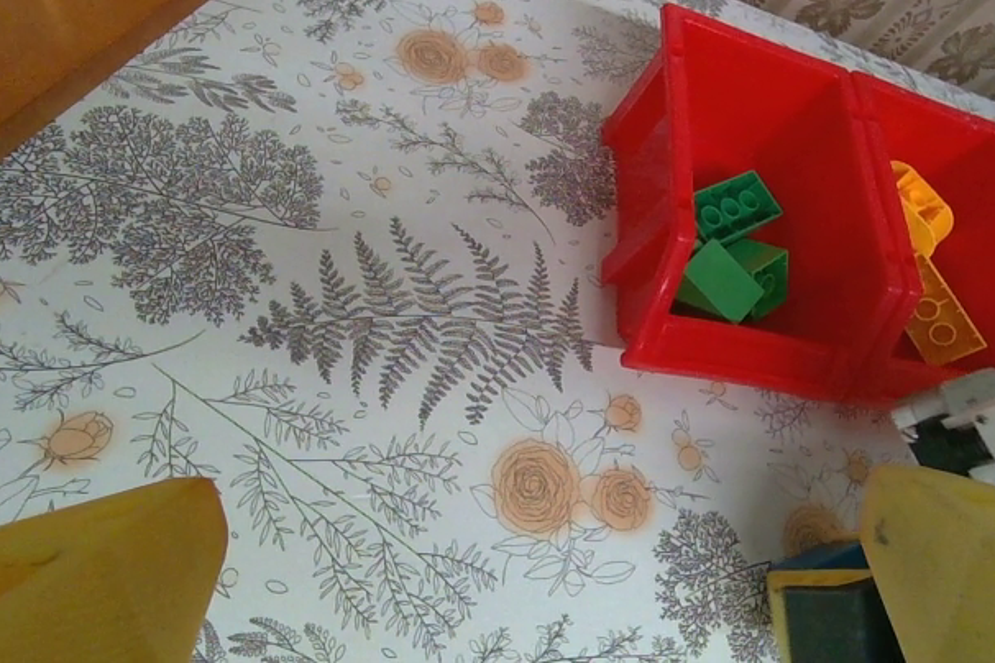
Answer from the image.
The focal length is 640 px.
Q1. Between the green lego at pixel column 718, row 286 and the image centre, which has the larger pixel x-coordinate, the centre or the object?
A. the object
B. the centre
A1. A

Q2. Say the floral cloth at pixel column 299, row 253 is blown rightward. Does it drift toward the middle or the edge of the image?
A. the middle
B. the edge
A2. A

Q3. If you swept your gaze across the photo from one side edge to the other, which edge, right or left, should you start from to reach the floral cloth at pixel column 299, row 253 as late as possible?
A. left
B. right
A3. B

